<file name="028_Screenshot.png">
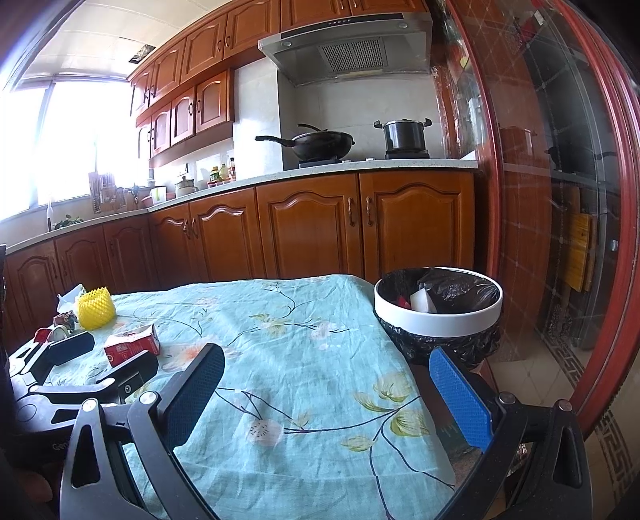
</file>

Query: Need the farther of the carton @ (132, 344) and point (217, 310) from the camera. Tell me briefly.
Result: Looks like point (217, 310).
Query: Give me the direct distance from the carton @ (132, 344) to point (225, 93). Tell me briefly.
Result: 159.2 cm
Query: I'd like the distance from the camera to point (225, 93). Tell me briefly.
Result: It's 115.9 cm away.
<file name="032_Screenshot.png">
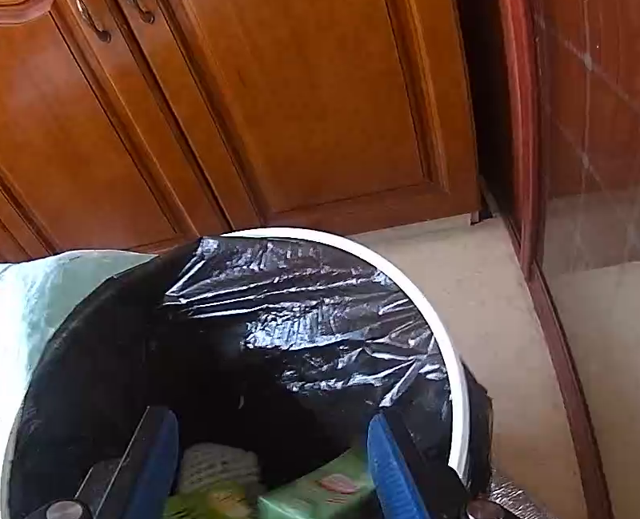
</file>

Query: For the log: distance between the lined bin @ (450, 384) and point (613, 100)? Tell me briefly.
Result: Around 34.4 cm, point to point.
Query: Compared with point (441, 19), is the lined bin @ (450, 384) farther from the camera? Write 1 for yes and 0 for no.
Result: 0
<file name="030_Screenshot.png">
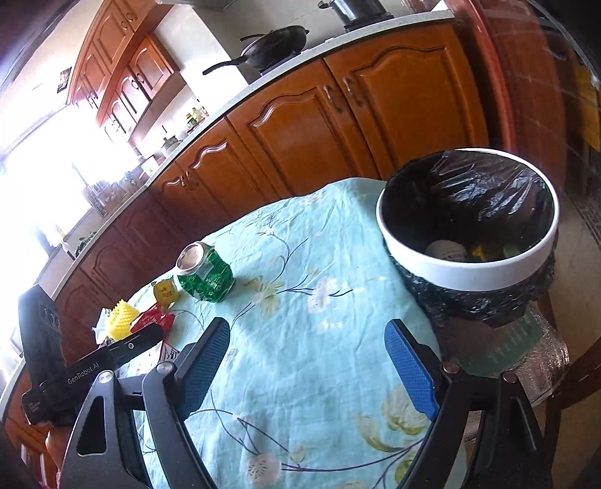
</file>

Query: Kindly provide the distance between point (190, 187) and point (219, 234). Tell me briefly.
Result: It's about 65.2 cm.
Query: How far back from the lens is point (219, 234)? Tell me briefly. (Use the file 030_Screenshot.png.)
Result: The camera is 71.8 cm from point (219, 234).
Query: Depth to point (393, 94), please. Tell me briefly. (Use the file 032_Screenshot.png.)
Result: I'd say 71.3 cm.
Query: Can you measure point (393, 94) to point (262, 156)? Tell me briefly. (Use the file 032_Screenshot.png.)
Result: 23.7 cm
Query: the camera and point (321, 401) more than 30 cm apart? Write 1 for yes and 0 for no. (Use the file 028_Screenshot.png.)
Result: 0
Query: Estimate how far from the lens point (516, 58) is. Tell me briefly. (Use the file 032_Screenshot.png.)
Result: Around 56.5 cm.
